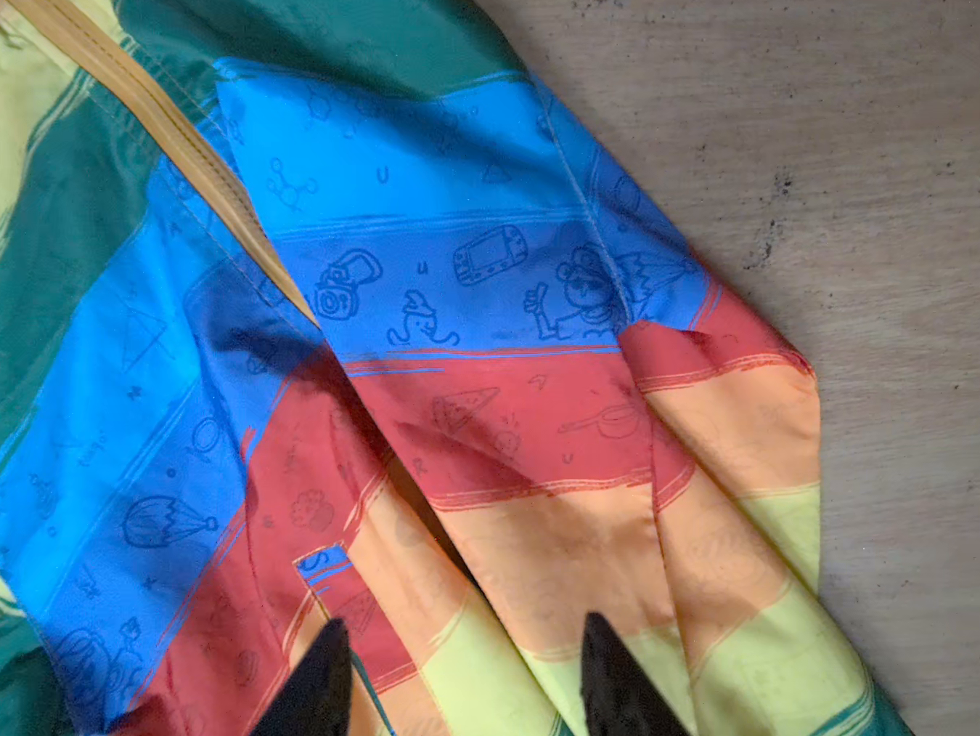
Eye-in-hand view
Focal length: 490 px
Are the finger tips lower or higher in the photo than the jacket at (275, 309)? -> Lower
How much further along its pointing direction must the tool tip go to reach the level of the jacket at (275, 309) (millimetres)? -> 143mm
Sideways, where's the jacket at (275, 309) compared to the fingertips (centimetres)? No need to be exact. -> Left 8cm
